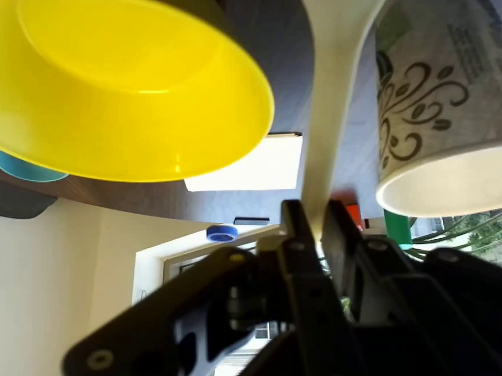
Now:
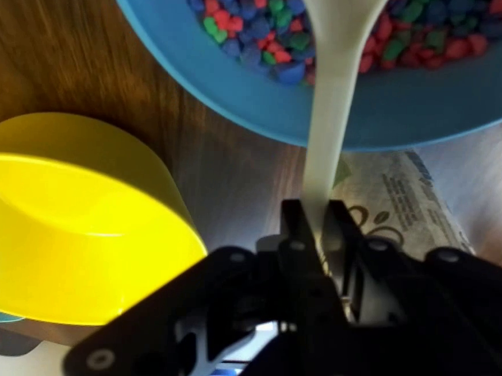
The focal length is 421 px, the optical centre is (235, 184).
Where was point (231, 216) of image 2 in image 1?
[276, 73]
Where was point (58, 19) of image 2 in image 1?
out of view
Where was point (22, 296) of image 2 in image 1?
[70, 154]
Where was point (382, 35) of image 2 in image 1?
out of view
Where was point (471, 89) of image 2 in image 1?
out of view
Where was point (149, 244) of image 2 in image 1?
[194, 102]
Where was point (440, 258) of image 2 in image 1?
on the gripper
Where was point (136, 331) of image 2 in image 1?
on the gripper
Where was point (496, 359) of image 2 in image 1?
on the gripper
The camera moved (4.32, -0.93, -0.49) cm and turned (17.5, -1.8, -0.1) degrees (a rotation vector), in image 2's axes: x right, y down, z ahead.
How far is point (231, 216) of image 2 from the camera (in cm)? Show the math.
Match in image 1: (276, 73)
Lens distortion: small
Without the rotation = (276, 73) rotated by (-17.5, 1.8, 0.1) degrees = (288, 204)
Parallax in x = 288 - 231 = 57 px
Pixels from centre = 288 - 235 = 53 px
Depth = (focal length * move right - pixels from centre * move ahead) / parallax = (421 * 4.32 - 53 * (-0.49)) / 57 = (1818.72 - (-25.97)) / 57 = 1844.69 / 57 = 32.4 cm
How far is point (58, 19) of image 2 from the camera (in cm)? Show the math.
Match in image 1: out of view, so can't triangulate
Estimated depth ~ 20.2 cm
